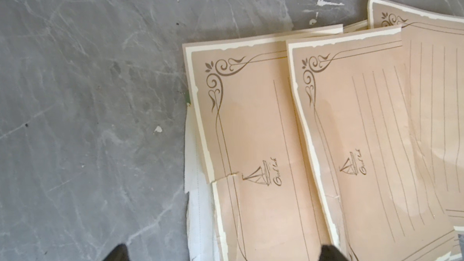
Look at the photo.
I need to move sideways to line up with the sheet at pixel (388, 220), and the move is thirteen centimetres to the right.
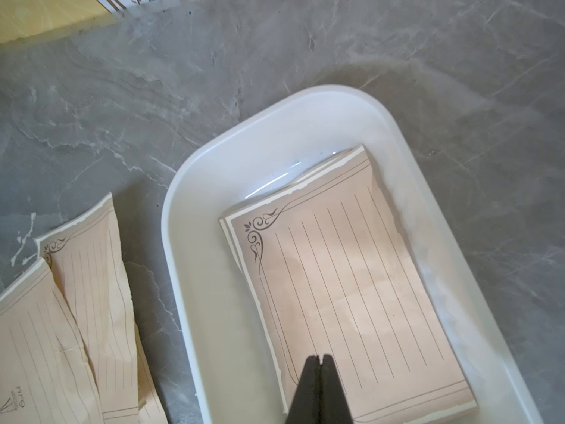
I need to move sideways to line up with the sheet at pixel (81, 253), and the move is twenty-three centimetres to the left.
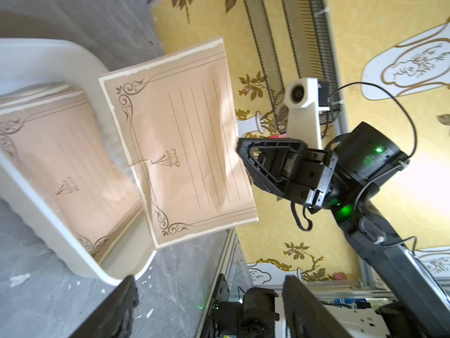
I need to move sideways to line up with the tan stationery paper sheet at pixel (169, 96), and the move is four centimetres to the left.
